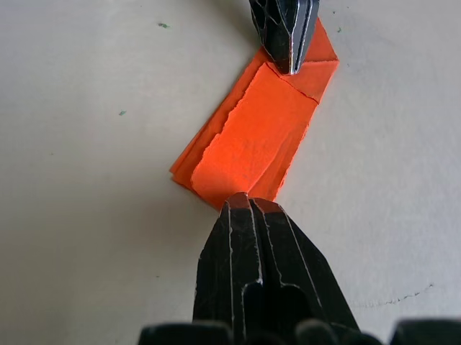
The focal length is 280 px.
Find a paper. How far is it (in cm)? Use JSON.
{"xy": [252, 140], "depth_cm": 12.3}
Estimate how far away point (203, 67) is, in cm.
12.7
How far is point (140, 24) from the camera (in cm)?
12.4
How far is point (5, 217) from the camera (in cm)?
8.7
